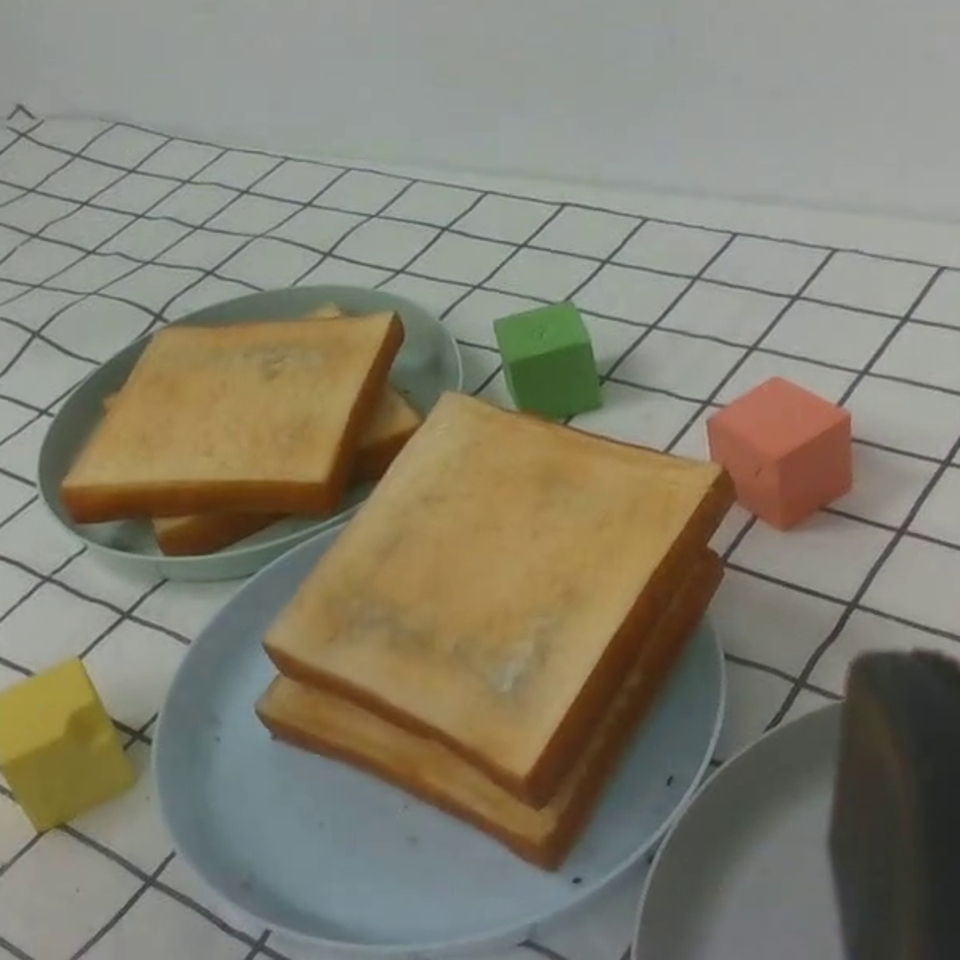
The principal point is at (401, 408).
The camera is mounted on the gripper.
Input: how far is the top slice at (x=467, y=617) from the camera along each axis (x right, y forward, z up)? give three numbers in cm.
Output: [2.0, 44.9, -6.5]
